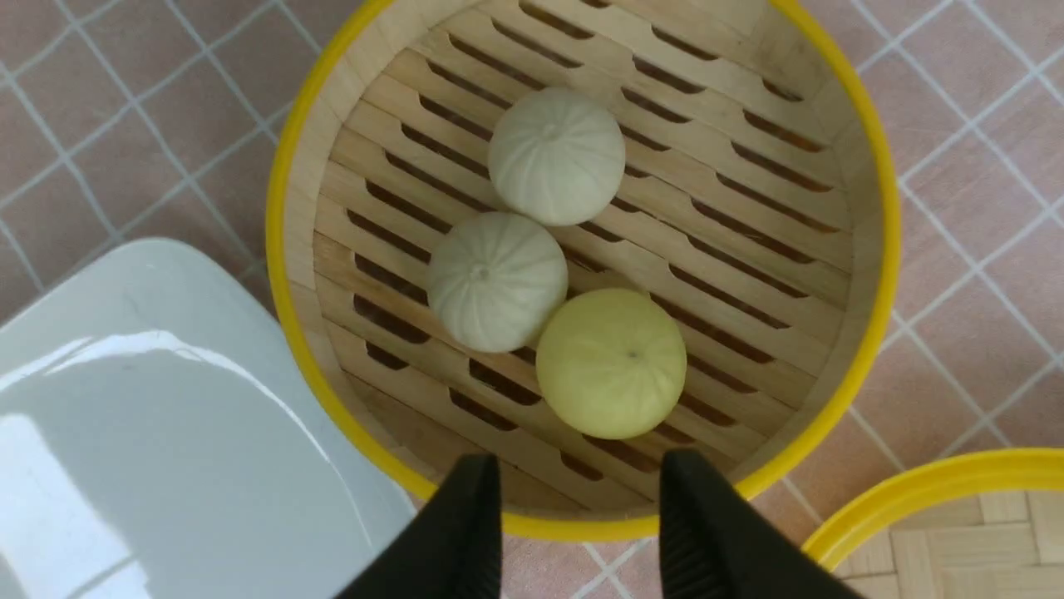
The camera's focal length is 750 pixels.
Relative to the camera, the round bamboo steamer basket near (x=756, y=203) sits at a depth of 300 millimetres.
